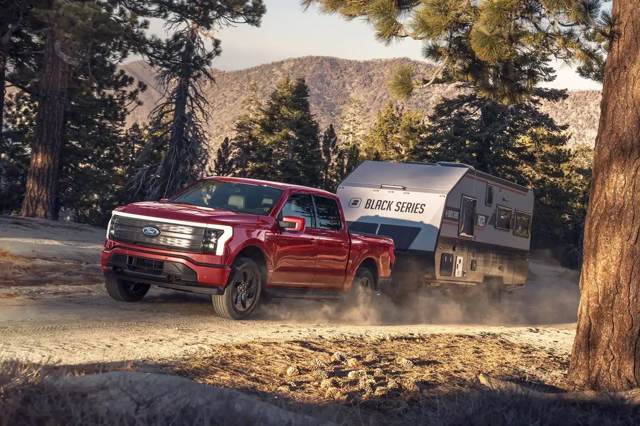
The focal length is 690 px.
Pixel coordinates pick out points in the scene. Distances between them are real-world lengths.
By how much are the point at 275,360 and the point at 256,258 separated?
292cm

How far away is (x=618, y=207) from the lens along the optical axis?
7145 mm

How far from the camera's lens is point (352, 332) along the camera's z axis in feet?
31.7

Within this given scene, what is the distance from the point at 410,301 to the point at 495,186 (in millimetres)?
4641

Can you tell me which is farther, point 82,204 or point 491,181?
point 82,204

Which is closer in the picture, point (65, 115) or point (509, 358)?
point (509, 358)

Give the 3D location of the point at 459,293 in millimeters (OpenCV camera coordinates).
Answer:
(3390, 1974, 16875)

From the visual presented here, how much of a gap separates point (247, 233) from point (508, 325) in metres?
6.99

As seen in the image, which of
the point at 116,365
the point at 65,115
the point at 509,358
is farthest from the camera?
the point at 65,115

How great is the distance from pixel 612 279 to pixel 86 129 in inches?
1142

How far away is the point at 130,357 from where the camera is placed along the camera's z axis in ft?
21.2

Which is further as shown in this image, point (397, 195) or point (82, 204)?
point (82, 204)

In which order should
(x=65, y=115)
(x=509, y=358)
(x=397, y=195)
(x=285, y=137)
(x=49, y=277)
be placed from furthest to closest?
(x=285, y=137)
(x=65, y=115)
(x=397, y=195)
(x=49, y=277)
(x=509, y=358)

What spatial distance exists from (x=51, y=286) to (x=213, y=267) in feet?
13.6

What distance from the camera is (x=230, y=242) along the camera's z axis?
8.98m

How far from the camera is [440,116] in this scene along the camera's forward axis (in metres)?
41.6

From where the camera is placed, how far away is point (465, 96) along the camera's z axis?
39.4 metres

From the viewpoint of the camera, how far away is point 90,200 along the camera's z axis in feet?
134

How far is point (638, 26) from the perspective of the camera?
738 cm

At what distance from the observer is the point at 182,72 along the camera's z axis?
2808cm

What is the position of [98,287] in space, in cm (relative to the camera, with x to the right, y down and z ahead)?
(-385, 129, 1206)

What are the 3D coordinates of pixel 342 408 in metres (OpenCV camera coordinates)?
(0.18, 1.61, 5.71)

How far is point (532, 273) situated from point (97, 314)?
30.2m
